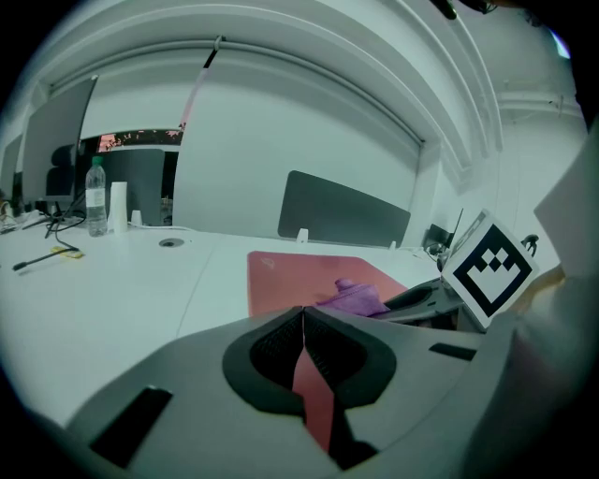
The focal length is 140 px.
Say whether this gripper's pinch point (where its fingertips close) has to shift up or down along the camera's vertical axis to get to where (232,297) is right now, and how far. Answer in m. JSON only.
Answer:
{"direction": "down", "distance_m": 0.037}

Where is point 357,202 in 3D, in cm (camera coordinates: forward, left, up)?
(57.0, -23.9, 15.5)

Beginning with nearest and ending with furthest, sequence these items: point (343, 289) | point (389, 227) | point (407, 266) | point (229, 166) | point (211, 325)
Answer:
1. point (211, 325)
2. point (343, 289)
3. point (407, 266)
4. point (229, 166)
5. point (389, 227)

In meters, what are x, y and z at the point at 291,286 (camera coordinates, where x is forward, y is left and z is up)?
(0.256, 0.018, -0.090)

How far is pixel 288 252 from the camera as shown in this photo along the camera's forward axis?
42.3 cm

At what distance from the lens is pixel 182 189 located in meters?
0.537

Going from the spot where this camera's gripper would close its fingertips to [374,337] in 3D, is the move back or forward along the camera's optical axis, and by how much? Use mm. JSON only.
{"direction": "back", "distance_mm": 50}

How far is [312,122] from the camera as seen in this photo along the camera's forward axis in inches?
25.16

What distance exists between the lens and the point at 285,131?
2.022 feet

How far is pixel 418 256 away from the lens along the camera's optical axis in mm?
763

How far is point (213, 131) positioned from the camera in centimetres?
50.5

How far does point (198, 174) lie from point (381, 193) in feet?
3.786

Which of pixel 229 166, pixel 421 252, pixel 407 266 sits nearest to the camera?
pixel 407 266

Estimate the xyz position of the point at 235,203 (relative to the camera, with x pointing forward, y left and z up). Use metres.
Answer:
(0.650, 0.323, 0.174)

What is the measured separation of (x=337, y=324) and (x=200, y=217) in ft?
2.487

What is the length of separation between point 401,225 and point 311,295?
2.622 ft

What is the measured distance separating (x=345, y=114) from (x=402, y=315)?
1023 millimetres

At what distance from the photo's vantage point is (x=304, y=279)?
0.290m

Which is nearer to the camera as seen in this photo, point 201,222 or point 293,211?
point 293,211

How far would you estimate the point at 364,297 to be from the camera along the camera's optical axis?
0.175m

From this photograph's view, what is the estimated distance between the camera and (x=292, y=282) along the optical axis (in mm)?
271

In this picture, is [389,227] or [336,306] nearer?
[336,306]

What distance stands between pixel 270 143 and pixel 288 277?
654 millimetres

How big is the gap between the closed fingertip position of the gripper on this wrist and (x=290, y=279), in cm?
17.4

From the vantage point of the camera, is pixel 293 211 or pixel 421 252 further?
pixel 421 252

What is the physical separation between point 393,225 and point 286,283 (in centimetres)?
72.9

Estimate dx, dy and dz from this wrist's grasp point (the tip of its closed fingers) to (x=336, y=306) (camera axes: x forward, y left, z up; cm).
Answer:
(7.6, -4.2, -4.3)
